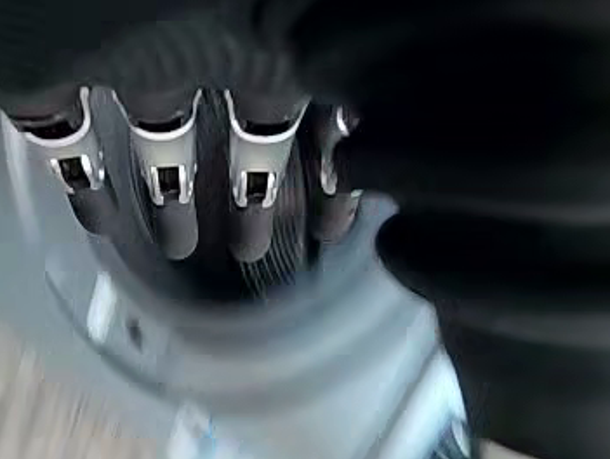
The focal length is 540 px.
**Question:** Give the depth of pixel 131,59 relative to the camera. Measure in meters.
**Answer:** 0.079

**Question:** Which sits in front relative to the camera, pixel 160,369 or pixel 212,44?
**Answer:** pixel 212,44

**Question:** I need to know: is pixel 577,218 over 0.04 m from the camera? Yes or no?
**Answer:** Yes.

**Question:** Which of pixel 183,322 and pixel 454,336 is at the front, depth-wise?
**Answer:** pixel 454,336

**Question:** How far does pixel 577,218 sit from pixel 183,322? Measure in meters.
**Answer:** 0.416

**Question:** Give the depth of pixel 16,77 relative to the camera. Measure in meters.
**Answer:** 0.084

